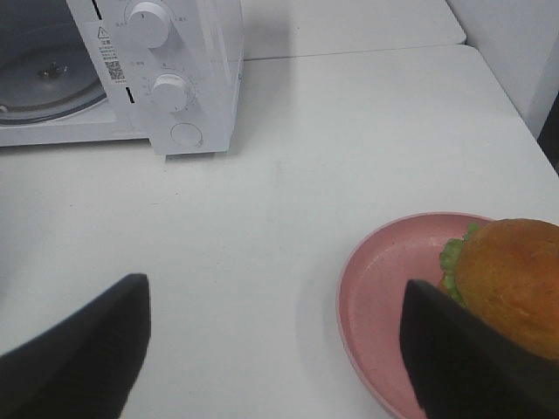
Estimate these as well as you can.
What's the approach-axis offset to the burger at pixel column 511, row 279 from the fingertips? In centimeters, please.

~14.3 cm

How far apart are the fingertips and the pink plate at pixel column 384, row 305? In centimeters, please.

~28.0 cm

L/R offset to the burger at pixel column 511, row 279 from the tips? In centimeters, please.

right by 15.3 cm

